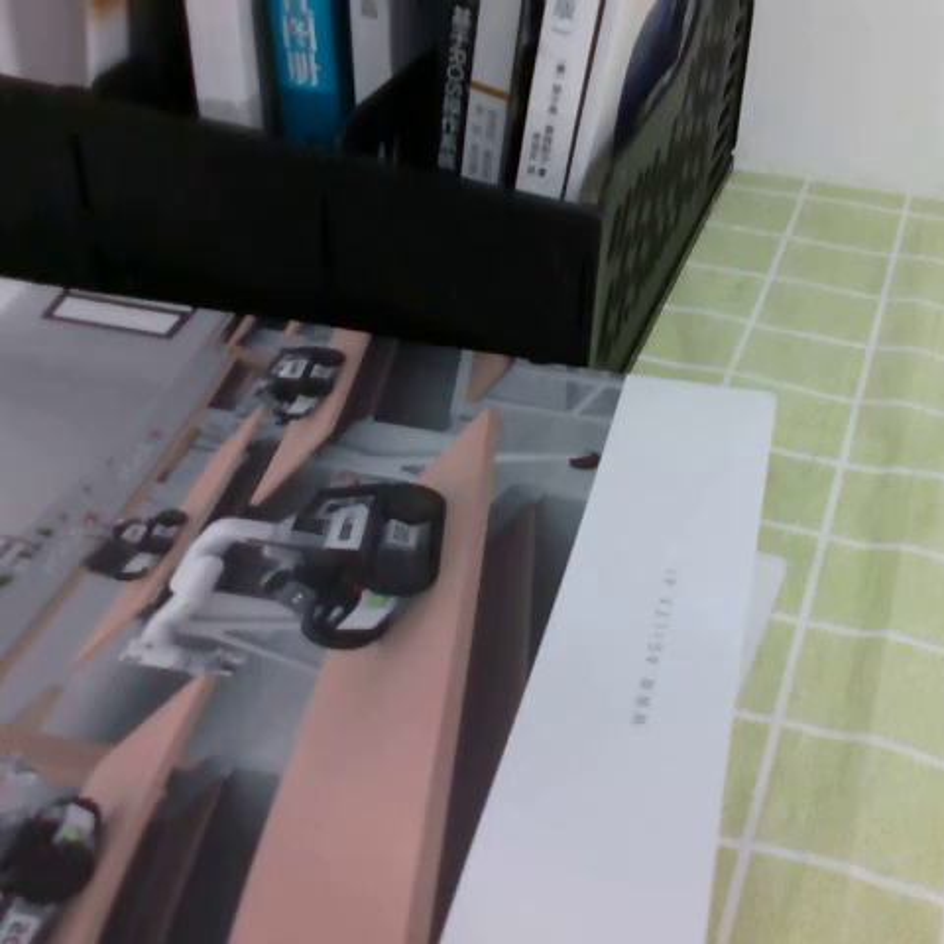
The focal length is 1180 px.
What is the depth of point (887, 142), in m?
0.542
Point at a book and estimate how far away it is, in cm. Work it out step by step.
Position in the image: (547, 152)
Opposite edges: (532, 90), (582, 100)
Span in the image = √((582 - 532)² + (100 - 90)²) = 51 px
Real span ≈ 1.4 cm
Depth = focal length × real span / span in the image = 1180 × 1.4 / 51 = 32.4 cm
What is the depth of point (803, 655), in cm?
32.5
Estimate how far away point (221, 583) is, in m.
0.285
